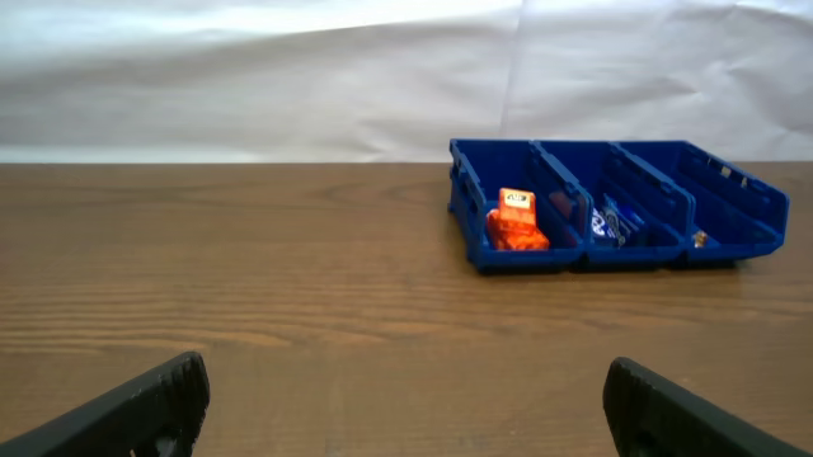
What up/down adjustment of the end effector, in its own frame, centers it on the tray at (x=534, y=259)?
Down 11.7 centimeters
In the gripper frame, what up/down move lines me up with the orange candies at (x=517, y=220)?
Down 9.7 centimeters
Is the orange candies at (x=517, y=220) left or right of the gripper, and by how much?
Right 9.8 centimeters
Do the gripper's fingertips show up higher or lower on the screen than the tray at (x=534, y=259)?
Lower
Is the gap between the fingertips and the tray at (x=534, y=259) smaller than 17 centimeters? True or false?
False
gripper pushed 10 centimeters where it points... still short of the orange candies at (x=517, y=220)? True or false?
True
